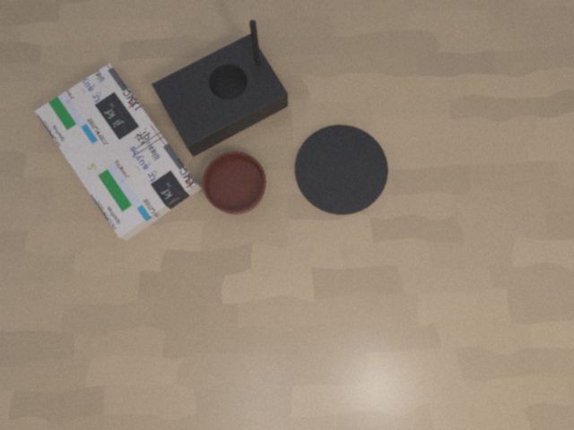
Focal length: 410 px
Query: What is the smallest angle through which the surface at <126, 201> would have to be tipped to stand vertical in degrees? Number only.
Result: 90
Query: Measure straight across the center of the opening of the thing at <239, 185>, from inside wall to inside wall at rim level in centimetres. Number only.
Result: 5
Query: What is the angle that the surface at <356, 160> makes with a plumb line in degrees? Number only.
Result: 90
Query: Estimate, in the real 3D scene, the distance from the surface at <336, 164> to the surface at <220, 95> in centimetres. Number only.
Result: 13
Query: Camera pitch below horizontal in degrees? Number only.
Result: 78
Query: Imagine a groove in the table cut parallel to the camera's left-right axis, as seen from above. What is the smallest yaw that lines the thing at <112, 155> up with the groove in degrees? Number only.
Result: 53
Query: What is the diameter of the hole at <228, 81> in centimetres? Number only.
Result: 4
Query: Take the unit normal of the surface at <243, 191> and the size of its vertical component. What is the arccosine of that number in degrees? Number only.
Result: 0
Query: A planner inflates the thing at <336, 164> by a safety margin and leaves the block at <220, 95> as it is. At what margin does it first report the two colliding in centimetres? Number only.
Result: 4
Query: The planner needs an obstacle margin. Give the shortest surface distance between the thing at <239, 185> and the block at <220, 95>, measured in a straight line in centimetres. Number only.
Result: 2
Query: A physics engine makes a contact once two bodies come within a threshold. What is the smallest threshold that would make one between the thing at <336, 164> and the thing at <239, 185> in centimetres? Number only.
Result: 3
